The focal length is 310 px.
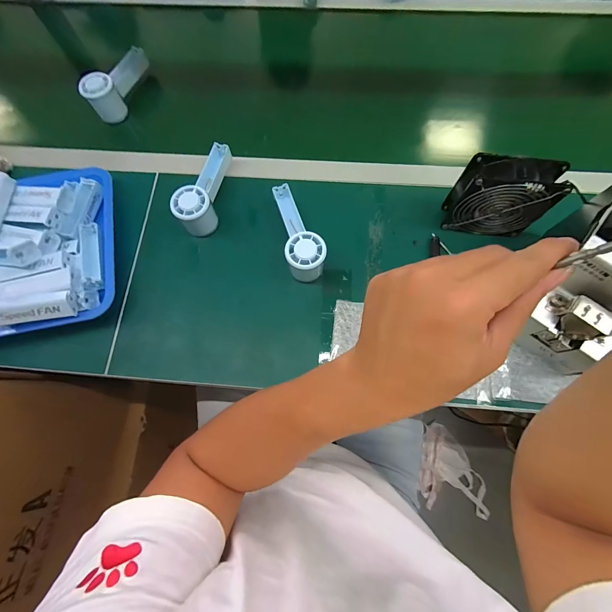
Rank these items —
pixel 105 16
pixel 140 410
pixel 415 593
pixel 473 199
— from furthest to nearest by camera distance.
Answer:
pixel 105 16 > pixel 140 410 > pixel 473 199 > pixel 415 593

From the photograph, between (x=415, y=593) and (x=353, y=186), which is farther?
(x=353, y=186)

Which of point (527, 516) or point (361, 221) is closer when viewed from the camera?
point (527, 516)

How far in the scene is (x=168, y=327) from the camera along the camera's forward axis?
456mm

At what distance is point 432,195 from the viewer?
0.50 m

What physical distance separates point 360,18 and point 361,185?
1.16 meters

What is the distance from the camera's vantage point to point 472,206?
43.1cm

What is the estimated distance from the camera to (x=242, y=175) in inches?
19.97

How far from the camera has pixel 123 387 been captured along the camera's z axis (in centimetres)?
65.9

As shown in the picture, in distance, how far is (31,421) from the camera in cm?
45.3

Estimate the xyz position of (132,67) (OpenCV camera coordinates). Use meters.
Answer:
(-0.326, -0.451, 0.577)

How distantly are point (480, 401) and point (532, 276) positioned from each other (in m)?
0.33

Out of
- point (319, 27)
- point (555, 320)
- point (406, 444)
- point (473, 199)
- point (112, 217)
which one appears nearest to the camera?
point (555, 320)

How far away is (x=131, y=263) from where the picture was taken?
48.2 cm

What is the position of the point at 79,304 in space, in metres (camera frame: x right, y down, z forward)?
(-0.316, -0.002, 0.428)

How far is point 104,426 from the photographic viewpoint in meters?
0.61

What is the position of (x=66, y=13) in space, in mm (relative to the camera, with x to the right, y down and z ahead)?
(-585, -713, 747)

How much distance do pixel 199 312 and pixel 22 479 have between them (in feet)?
1.16

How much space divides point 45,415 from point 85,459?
6.05 inches

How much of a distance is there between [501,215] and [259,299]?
372 mm

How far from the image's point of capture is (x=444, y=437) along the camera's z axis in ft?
3.47

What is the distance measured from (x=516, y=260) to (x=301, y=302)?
331mm
